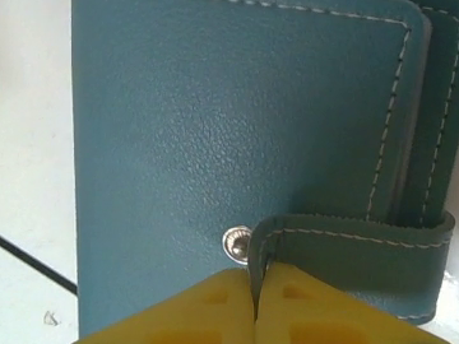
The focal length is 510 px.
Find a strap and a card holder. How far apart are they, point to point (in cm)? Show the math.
Strap: at (388, 265), depth ≈ 9.4 cm
Card holder: at (291, 110), depth ≈ 9.2 cm
Difference in the image plane ≈ 3.4 cm
Depth difference = 9.4 - 9.2 = 0.2 cm
Straight-line distance = √(difference in the image plane² + depth difference²) = √(3.4² + 0.2²) = 3.4 cm
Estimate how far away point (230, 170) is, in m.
0.099
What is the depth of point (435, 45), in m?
0.088
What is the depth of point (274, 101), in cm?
9.2
